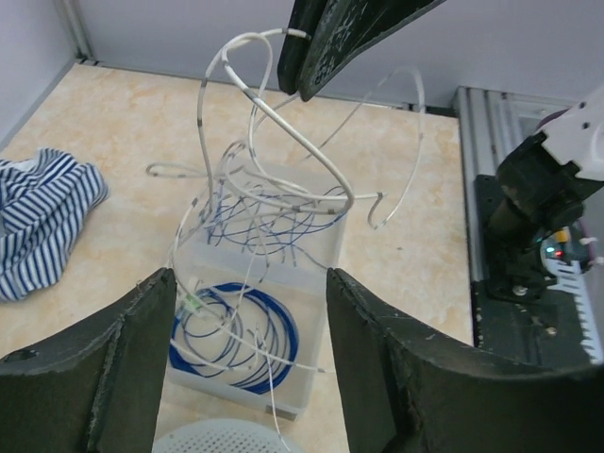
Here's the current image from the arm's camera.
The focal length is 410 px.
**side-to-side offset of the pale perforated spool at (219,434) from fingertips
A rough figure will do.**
0.03 m to the left, roughly.

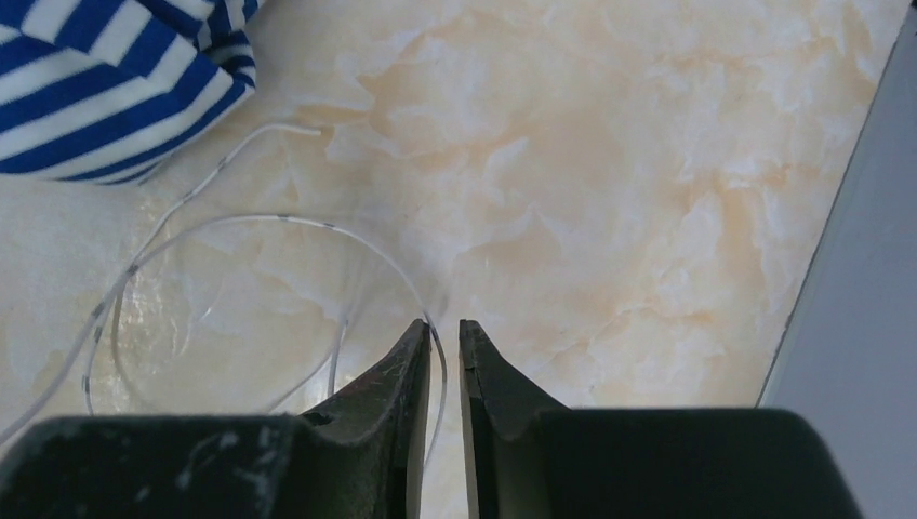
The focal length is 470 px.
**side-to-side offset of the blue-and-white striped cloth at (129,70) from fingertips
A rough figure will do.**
0.06 m to the left, roughly.

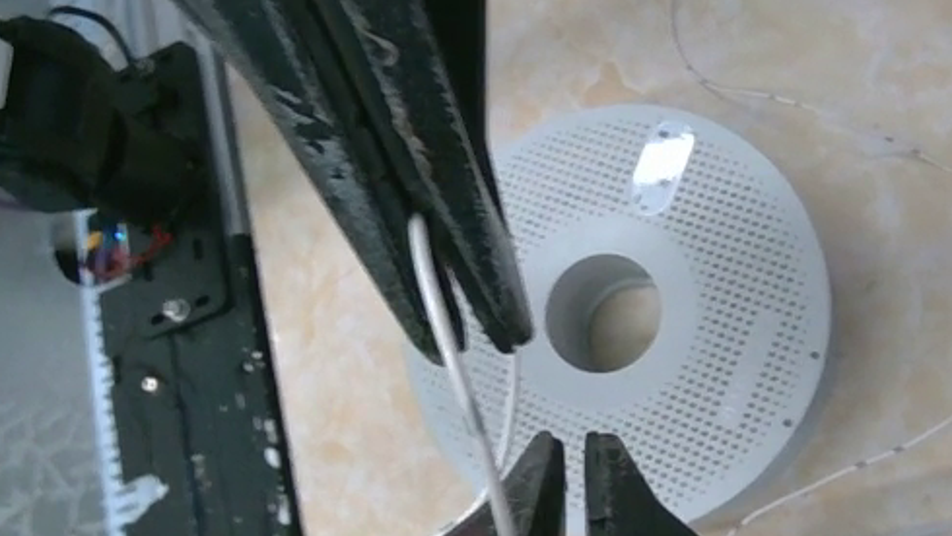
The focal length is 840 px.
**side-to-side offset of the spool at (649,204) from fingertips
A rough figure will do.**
0.03 m to the right, roughly.

